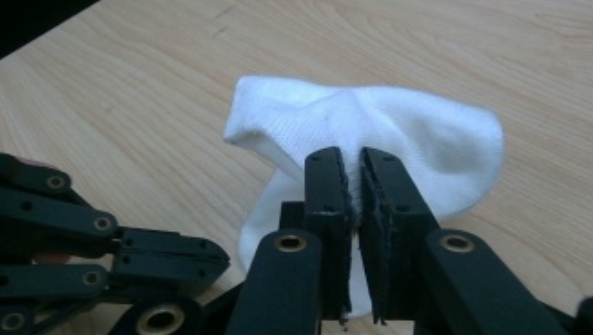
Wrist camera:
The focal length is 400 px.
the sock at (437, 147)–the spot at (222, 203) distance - 11.7 cm
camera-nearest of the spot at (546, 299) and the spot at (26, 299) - the spot at (26, 299)
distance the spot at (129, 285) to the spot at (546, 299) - 14.8 cm
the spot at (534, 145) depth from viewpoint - 17.7 cm
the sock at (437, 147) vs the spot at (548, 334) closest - the spot at (548, 334)
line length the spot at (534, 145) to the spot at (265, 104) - 12.9 cm
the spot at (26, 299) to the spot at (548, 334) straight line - 13.1 cm
